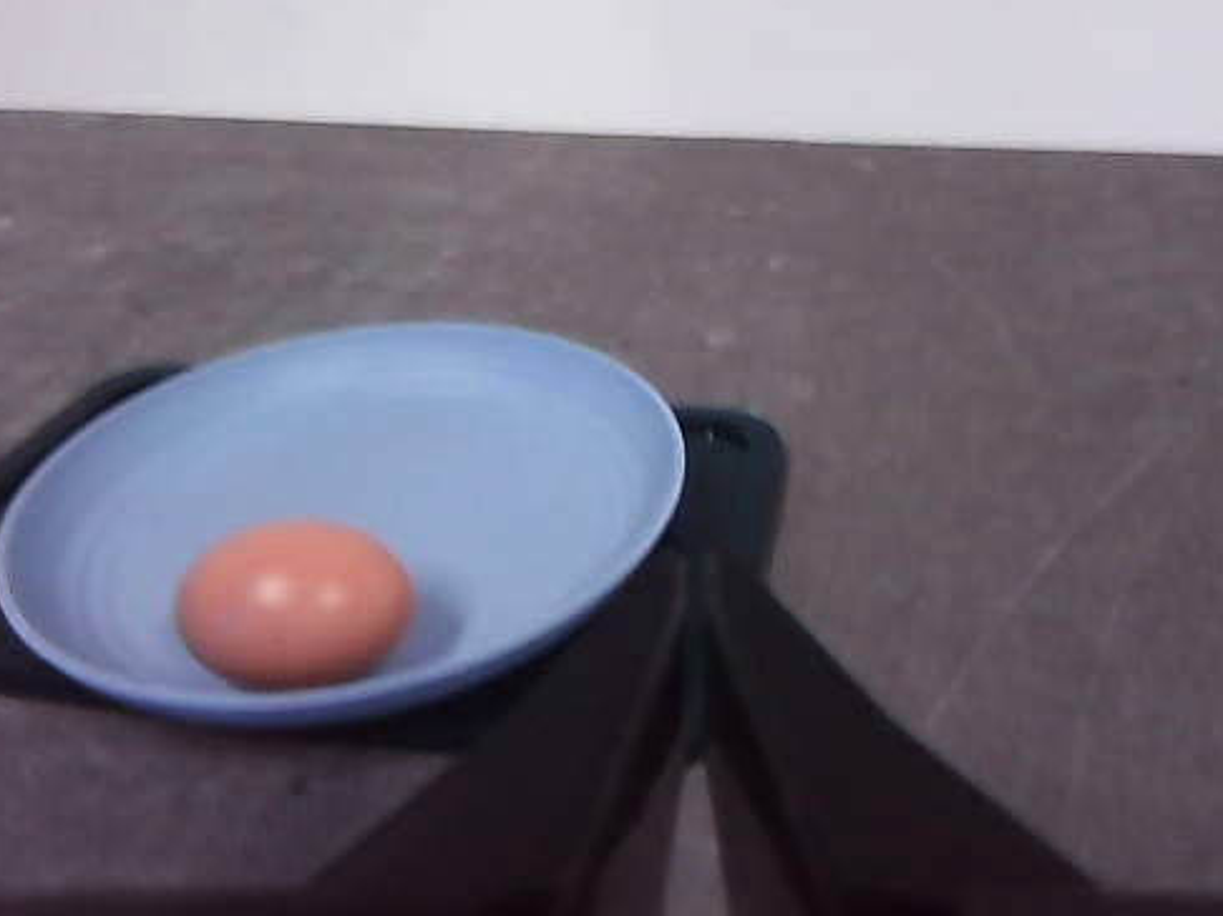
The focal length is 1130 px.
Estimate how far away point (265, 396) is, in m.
0.414
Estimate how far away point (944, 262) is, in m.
0.562
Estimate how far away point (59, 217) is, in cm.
63.0
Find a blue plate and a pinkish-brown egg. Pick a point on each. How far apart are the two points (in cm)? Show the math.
Blue plate: pixel (509, 461), depth ≈ 39.5 cm
Pinkish-brown egg: pixel (298, 602), depth ≈ 28.4 cm
Offset in the image plane ≈ 4.0 cm
Depth offset = 39.5 − 28.4 = 11.1 cm
Distance = √(offset in the image plane² + depth offset²) = √(4.0² + 11.1²) = 11.8 cm
